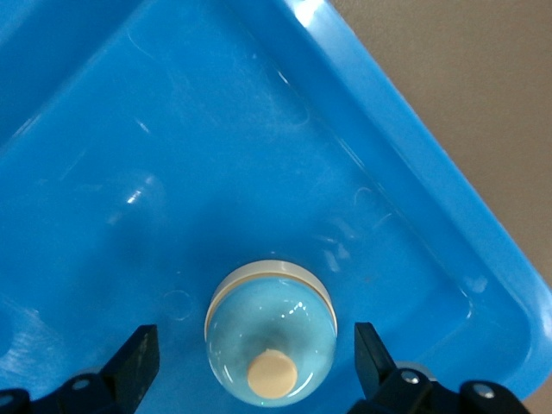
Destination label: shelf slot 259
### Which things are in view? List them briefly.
Blue tray, light blue dome with cream knob, black gripper fingers, brown surface

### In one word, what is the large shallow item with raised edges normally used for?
Carrying

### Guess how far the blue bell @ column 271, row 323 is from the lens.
~138 millimeters.

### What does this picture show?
A light blue dome with a cream knob and rim sits in a blue tray on a brown surface, with two black gripper fingers at the bottom edge.

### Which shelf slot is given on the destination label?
The label gives shelf slot 259.

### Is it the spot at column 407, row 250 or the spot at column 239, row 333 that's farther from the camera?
The spot at column 407, row 250.

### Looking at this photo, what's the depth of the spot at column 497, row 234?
~135 millimeters.

